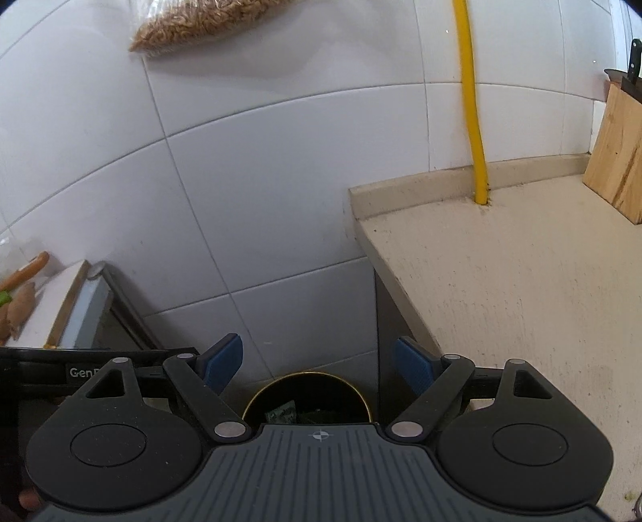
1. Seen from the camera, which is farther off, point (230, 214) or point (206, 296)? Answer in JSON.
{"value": "point (206, 296)"}
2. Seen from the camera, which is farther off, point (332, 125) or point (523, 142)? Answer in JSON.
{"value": "point (523, 142)"}
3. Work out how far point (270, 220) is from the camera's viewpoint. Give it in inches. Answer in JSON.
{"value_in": 15.4}
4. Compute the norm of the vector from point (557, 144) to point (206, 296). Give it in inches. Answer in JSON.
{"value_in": 26.9}
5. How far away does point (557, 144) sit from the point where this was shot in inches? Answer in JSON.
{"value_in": 15.6}
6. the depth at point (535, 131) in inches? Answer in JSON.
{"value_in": 14.8}
